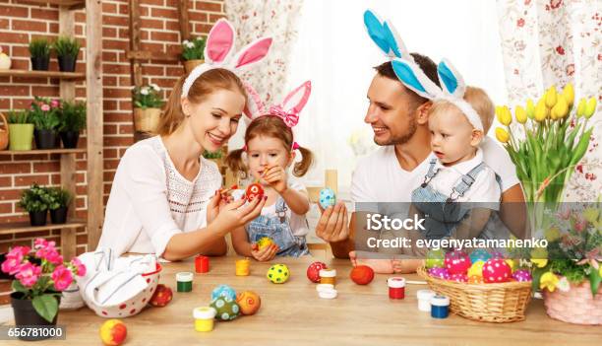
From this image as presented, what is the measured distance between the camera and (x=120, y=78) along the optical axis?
454cm

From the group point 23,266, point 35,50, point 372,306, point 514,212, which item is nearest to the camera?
point 23,266

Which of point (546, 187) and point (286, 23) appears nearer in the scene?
point (546, 187)

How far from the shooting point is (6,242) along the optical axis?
405cm

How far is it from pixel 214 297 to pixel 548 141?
925 millimetres

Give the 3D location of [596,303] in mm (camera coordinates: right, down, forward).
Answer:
(634, 279, 1449)

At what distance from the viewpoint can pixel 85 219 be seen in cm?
431

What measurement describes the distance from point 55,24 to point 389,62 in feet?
9.32

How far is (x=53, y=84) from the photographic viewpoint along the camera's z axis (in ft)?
14.0

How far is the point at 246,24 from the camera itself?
478 centimetres

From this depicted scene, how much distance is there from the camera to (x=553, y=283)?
1.45 m

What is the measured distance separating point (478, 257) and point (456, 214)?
1.12ft

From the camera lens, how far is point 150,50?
4.62 meters

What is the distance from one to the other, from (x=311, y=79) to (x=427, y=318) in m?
3.02

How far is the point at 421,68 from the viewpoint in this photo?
7.25 ft

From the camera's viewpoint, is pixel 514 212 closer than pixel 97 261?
No

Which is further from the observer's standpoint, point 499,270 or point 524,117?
point 524,117

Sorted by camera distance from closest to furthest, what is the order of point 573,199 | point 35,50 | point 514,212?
point 514,212 < point 573,199 < point 35,50

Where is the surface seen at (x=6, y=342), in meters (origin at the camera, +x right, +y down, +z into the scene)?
(-0.60, 0.35, 1.39)

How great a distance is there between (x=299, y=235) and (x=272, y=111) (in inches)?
19.9

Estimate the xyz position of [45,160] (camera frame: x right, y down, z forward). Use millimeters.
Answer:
(-1605, -80, 4246)

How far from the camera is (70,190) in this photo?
4.30m

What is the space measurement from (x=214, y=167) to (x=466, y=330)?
138cm
